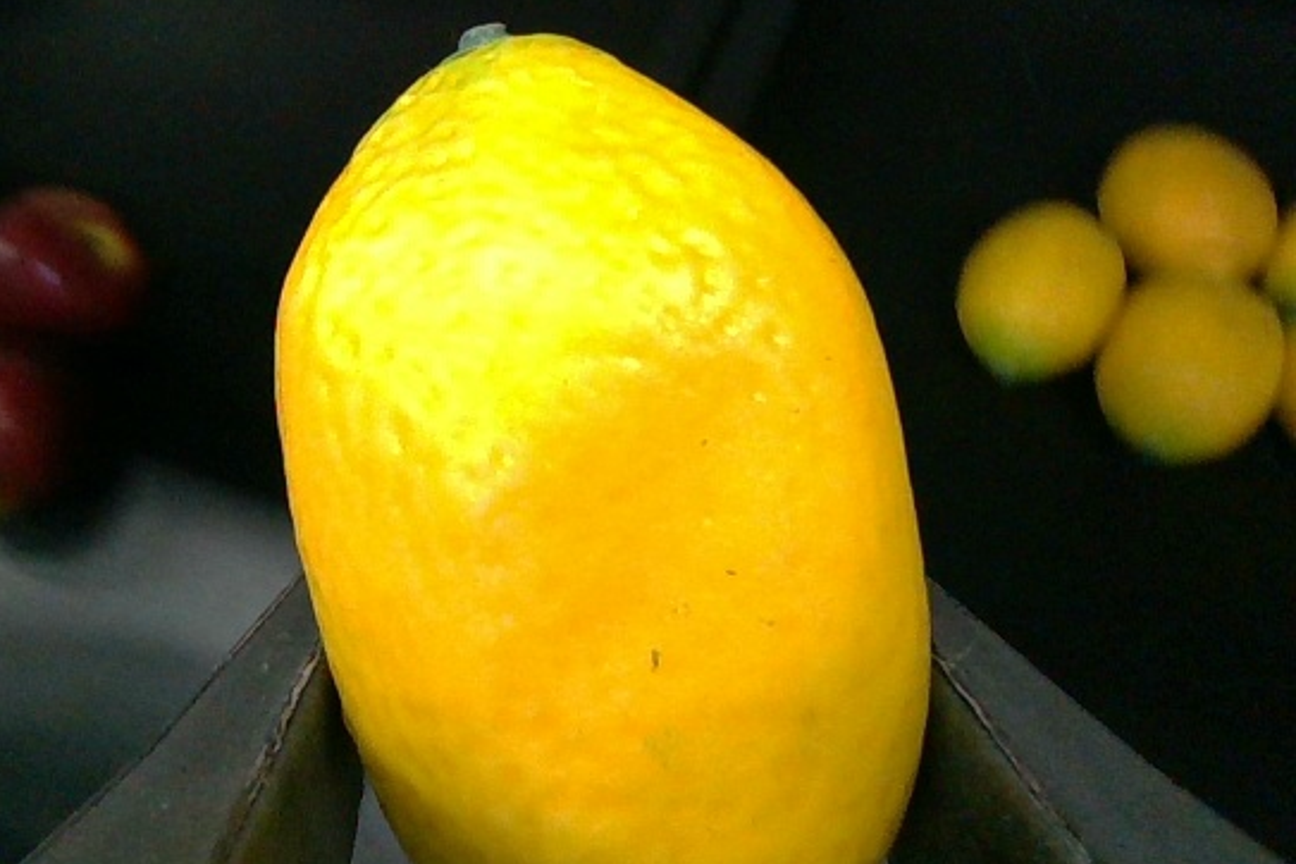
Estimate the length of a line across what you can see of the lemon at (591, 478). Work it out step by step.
True span ≈ 4.9 cm
Opposite edges: (294, 523), (901, 432)
Span in the image = √((901 - 294)² + (523 - 432)²) = 614 px
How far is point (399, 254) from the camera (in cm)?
7.1
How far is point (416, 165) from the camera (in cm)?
7.5
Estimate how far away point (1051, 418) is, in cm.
41.5
